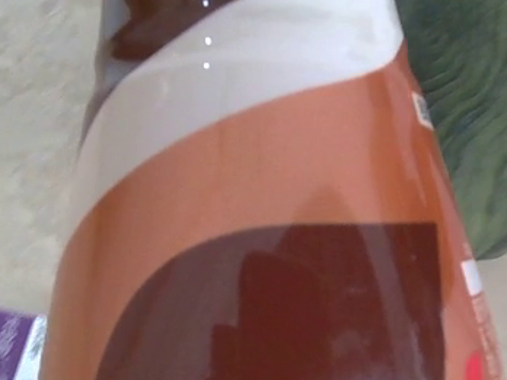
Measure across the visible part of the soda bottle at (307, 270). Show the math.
Physical span ≈ 4.1 cm
Edges: (60, 270), (475, 270)
Span in the image = 475 − 60 = 415 px
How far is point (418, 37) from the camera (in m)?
0.34
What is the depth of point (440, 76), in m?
0.33
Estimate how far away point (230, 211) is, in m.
0.05
